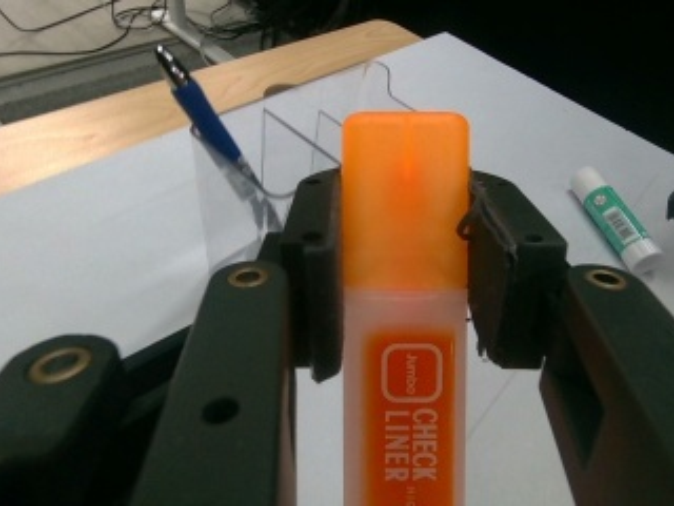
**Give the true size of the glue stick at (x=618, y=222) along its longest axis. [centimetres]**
9.9 cm

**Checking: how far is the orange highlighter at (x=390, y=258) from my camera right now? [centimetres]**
8.8 cm

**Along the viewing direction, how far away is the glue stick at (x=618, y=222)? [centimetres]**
34.9 cm

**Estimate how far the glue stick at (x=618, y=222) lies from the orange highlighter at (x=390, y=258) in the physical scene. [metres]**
0.321 m

